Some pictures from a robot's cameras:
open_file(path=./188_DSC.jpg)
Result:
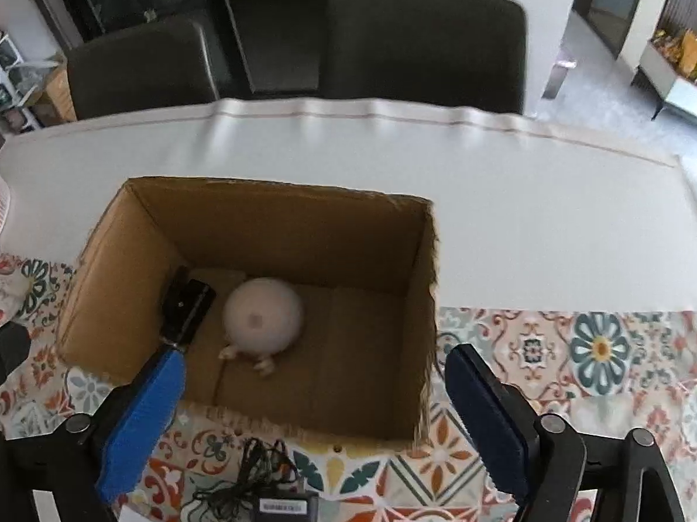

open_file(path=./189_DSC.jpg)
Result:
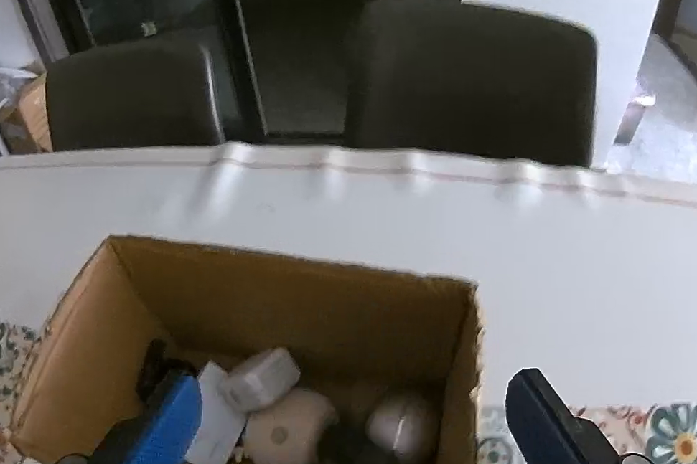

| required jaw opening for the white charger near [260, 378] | 1.5 in. |
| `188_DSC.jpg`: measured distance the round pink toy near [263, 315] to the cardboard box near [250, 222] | 3.3 in. |
